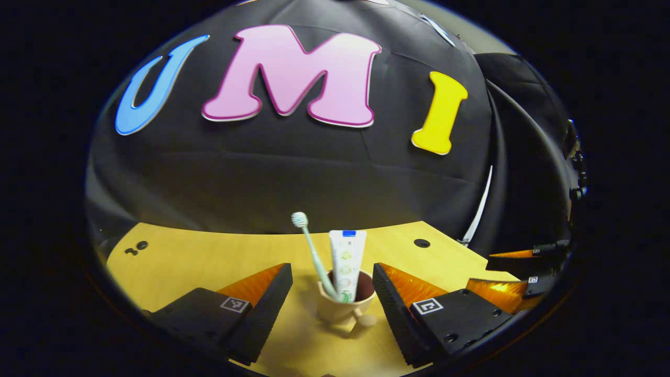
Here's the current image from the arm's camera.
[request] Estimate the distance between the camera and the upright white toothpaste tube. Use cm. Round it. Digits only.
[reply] 20
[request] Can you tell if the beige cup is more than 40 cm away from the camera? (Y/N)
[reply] N
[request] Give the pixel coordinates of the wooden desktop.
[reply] (209,262)
